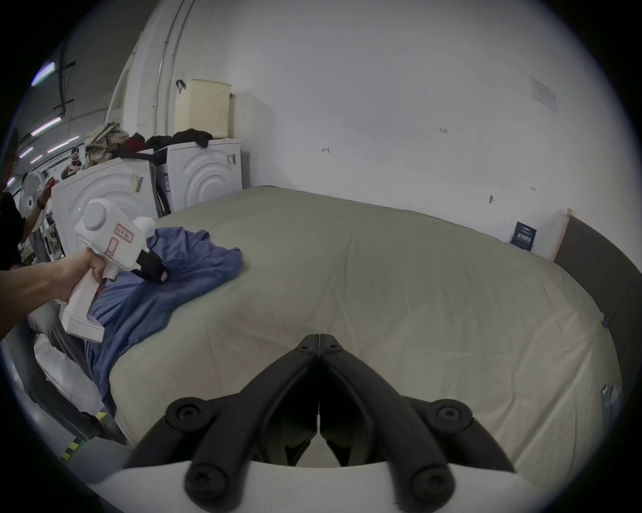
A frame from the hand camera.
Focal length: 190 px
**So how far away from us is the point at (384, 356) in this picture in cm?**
22.4cm

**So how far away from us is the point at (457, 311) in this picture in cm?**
28.7cm

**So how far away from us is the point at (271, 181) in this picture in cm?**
127.3cm

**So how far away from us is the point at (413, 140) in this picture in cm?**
78.4cm

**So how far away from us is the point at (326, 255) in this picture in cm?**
44.0cm

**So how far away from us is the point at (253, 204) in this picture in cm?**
77.4cm

